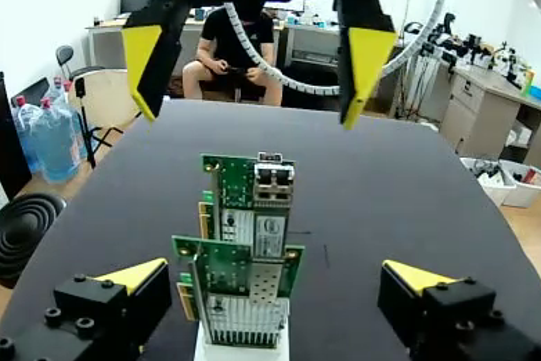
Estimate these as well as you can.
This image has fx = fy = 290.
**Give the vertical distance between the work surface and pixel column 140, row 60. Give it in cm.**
Its height is 22.1 cm.

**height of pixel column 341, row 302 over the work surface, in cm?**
Its height is 0.0 cm.

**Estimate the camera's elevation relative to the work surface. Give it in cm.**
The camera is at 25.9 cm.

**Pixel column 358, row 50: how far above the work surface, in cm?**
It's 23.5 cm up.

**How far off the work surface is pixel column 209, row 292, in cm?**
It's 10.5 cm up.

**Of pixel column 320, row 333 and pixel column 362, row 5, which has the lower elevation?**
It's pixel column 320, row 333.

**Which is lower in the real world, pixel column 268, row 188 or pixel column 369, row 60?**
Pixel column 268, row 188 is lower.

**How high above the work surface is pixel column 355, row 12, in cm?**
Its height is 25.3 cm.

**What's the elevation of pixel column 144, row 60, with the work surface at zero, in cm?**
Its height is 22.1 cm.

